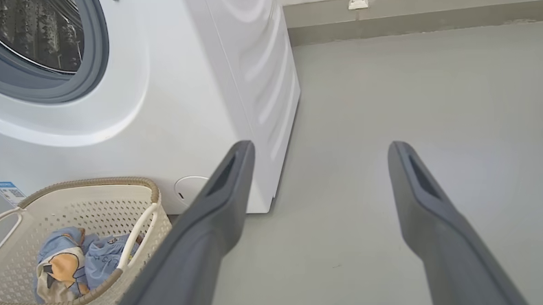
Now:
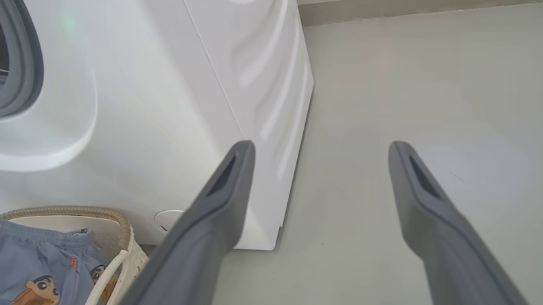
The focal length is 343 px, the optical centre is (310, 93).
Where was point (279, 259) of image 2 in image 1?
[273, 223]
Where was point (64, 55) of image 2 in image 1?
[126, 52]
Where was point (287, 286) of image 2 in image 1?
[278, 238]
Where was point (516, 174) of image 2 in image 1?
[457, 154]
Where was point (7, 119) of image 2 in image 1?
[67, 104]
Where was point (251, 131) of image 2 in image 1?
[252, 116]
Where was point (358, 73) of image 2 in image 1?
[337, 83]
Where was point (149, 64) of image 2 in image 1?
[189, 56]
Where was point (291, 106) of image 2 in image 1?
[282, 104]
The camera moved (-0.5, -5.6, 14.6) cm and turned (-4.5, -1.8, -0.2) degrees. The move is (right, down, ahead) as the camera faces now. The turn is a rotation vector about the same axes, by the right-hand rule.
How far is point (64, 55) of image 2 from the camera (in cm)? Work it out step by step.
In image 1: (126, 52)
Lens distortion: small
Without the rotation = (126, 52) rotated by (4.5, 1.8, 0.2) degrees = (138, 25)
Disparity in x = 138 - 64 = 74 px
Pixels from centre = 138 - 310 = -172 px
Depth = (focal length · move right - pixels from centre · move ahead) / disparity = (343 · (-0.5) - (-172) · 14.6) / 74 = (-171.5 - (-2511.2)) / 74 = 2339.7 / 74 = 31.6 cm
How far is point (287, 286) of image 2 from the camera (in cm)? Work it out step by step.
In image 1: (278, 238)
Lens distortion: small
Without the rotation = (278, 238) rotated by (4.5, 1.8, 0.2) degrees = (289, 207)
Disparity in y = 207 - 286 = -79 px
Pixels from centre = 207 - 93 = 114 px
Depth = (focal length · move down - pixels from centre · move ahead) / disparity = (343 · (-5.6) - 114 · 14.6) / (-79) = (-1920.8 - 1664.4) / (-79) = -3585.2 / (-79) = 45.4 cm
